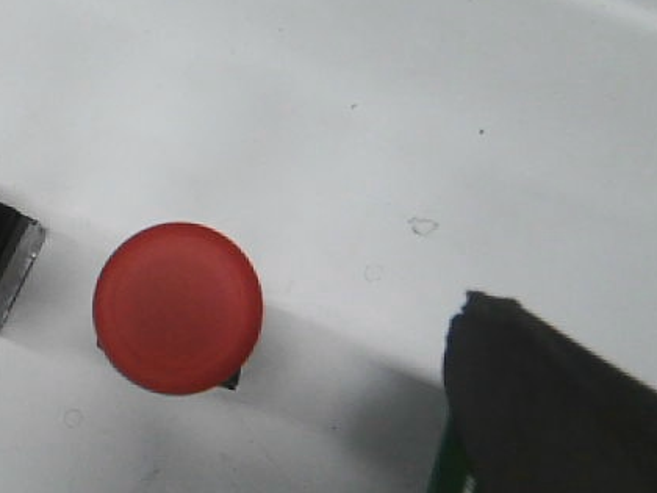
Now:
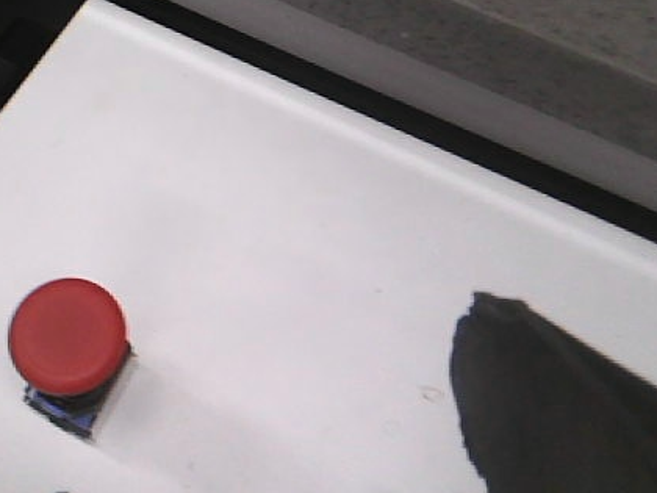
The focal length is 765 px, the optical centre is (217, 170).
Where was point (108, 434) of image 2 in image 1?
[15, 319]
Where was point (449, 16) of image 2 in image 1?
out of view
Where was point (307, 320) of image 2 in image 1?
[262, 153]
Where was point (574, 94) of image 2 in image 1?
out of view
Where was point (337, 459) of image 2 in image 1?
[307, 320]
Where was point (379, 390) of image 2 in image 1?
[357, 231]
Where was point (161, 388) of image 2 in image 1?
[82, 257]
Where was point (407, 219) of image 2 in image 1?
[388, 10]
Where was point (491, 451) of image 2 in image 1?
on the gripper
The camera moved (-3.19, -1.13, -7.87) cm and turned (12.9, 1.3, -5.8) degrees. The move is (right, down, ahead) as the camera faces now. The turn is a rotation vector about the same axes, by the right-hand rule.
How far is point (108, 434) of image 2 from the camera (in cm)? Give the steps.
Same point in image 1: (15, 319)
Lens distortion: small
Without the rotation = (15, 319) rotated by (-12.9, -1.3, 5.8) degrees = (-43, 486)
Shift in x = -43 - 108 = -151 px
Pixels from centre = -43 - 217 = -260 px
Depth = (focal length · move right - pixels from centre · move ahead) / shift = (765 · (-3.19) - (-260) · (-7.87)) / (-151) = (-2440.35 - 2046.2) / (-151) = -4486.55 / (-151) = 29.7 cm
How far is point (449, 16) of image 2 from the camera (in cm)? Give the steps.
Same point in image 1: out of view, so can't triangulate
Depth by eye ≈ 30.9 cm
